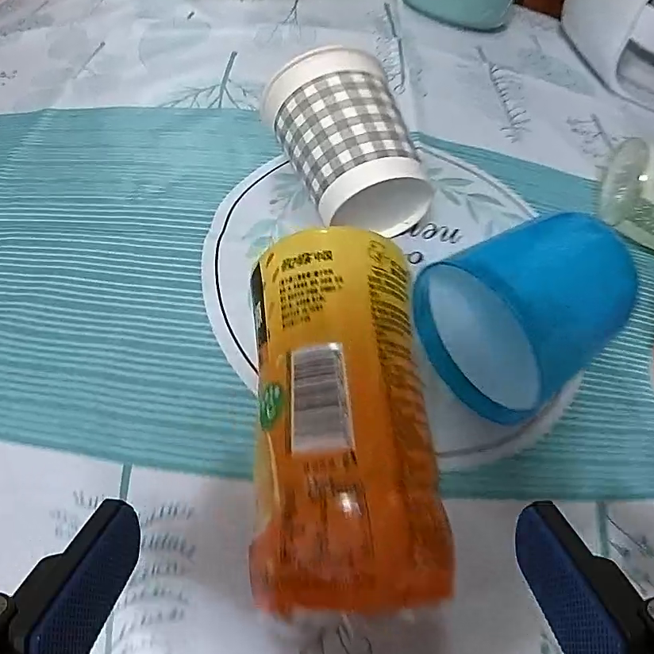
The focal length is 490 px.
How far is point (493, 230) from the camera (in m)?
0.254
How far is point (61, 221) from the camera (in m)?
0.225
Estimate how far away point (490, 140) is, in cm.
29.5
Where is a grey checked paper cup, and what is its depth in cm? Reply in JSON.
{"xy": [331, 111], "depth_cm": 19.8}
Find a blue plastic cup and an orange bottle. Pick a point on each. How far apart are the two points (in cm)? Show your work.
Blue plastic cup: pixel (512, 316), depth ≈ 16.0 cm
Orange bottle: pixel (353, 523), depth ≈ 12.2 cm
Gap across the image ≈ 8.2 cm
Depth gap = 16.0 - 12.2 = 3.8 cm
Straight-line distance = √(gap across the image² + depth gap²) = √(8.2² + 3.8²) = 9.0 cm
